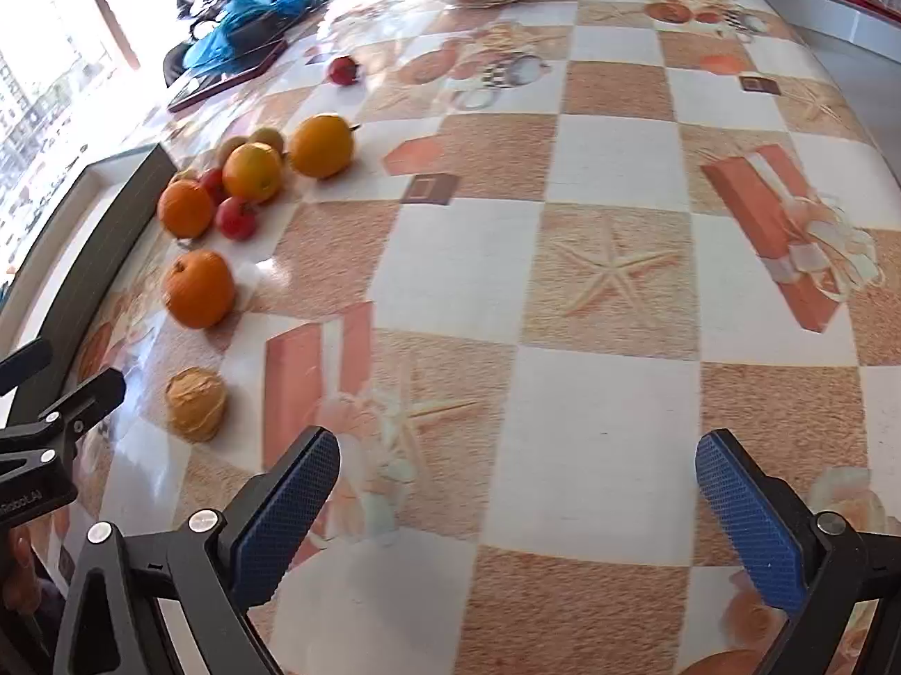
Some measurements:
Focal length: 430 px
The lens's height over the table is 13 cm.
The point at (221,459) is 0 cm above the table.
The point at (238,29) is 4 cm above the table.
